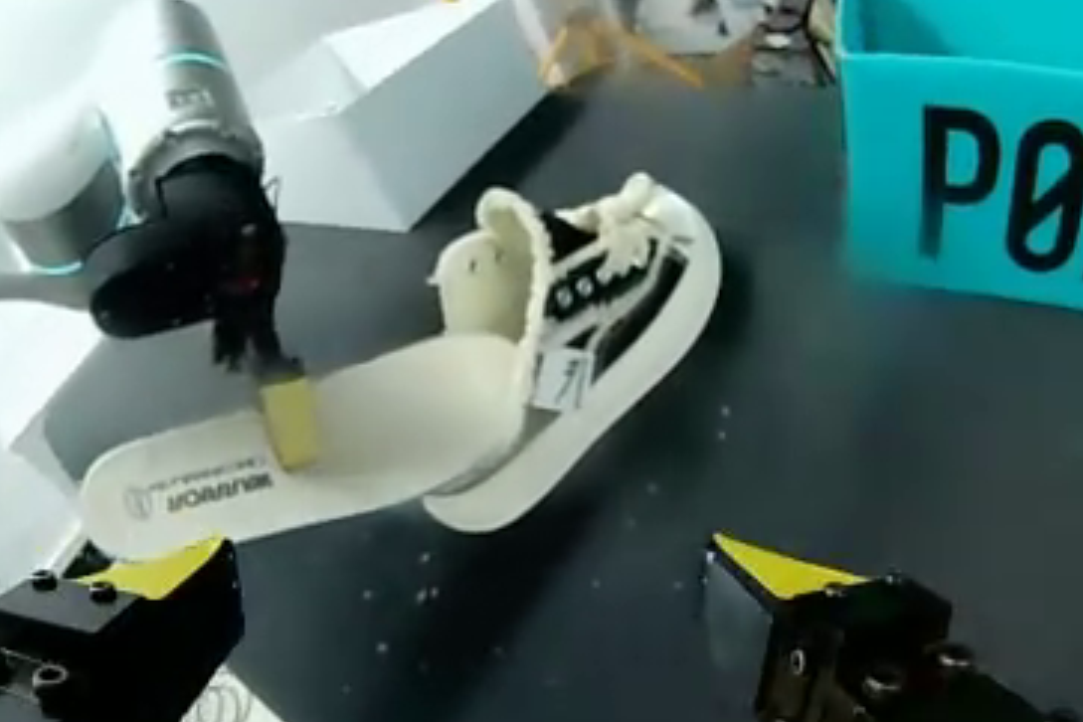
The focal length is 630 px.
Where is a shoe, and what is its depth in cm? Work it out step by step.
Position in the image: (601, 290)
Endpoints: (449, 247), (620, 418)
Span in pixels = √((620 - 449)² + (418 - 247)²) = 242 px
True span ≈ 13.8 cm
Distance = focal length · true span / span in pixels = 630 · 13.8 / 242 = 35.9 cm
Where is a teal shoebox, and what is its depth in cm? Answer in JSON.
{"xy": [997, 171], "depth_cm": 24.4}
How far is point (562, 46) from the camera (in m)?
2.268
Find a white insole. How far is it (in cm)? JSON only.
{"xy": [422, 413], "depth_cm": 31.0}
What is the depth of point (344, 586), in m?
0.342
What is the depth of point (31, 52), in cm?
119.6
